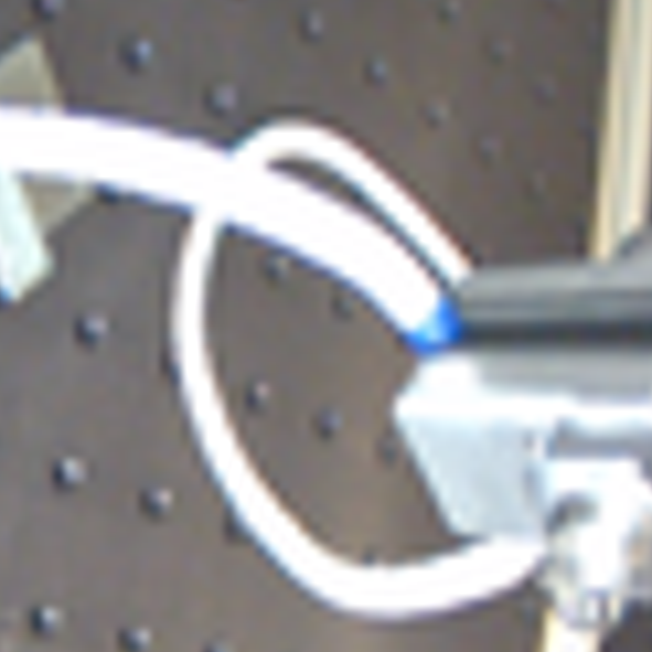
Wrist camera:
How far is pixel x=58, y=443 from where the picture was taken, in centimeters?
Depth: 24.3 cm.
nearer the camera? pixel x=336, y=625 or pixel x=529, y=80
The nearer one is pixel x=336, y=625.
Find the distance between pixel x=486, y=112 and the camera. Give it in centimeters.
Roughly 34.1 cm.
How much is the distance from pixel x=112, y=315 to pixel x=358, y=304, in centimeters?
Estimated: 7.6 cm.
